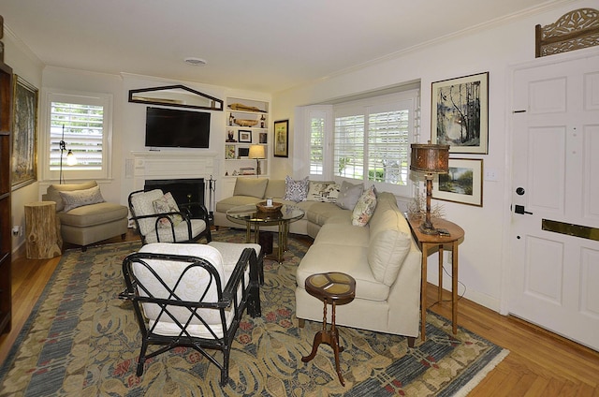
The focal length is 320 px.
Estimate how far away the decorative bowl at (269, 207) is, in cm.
451.4
